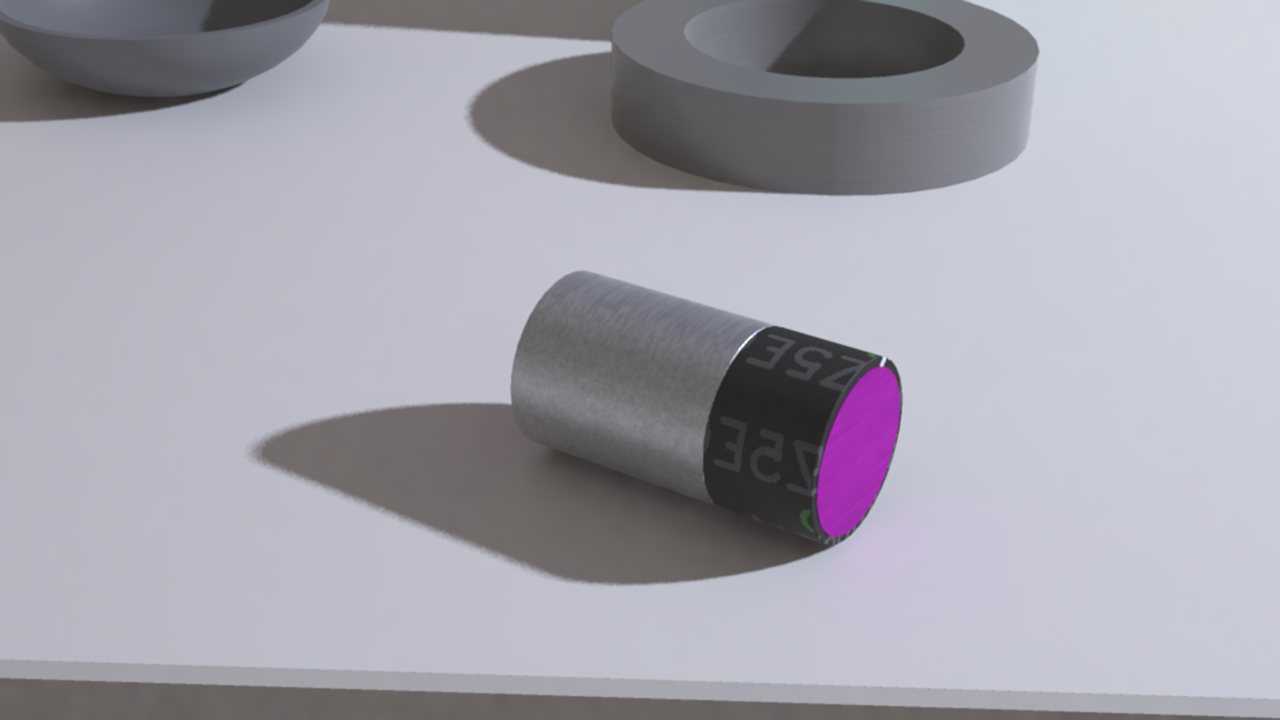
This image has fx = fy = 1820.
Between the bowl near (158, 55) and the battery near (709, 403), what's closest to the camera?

The battery, I think.

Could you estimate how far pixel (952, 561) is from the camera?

It's roughly 12.0 inches from the lens.

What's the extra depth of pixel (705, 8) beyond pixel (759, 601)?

8.7 inches, approximately.

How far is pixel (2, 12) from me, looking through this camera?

Approximately 19.5 inches.

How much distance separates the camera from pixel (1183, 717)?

The camera is 10.7 inches from pixel (1183, 717).

